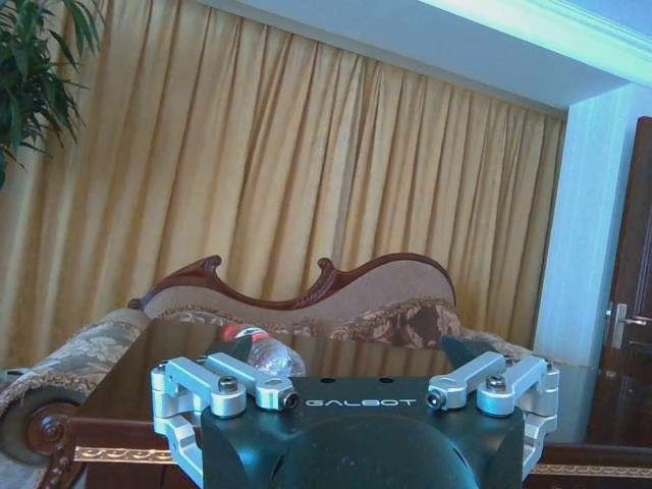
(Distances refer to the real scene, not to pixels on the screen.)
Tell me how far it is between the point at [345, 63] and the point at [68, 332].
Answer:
2.4 m
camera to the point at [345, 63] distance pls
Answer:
2.6 m
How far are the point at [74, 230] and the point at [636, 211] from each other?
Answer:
3.1 m
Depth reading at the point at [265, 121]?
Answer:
2.5 m
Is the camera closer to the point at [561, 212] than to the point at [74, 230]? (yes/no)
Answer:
no
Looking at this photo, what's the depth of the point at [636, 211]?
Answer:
2.1 m
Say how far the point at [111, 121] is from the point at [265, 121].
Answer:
0.9 m
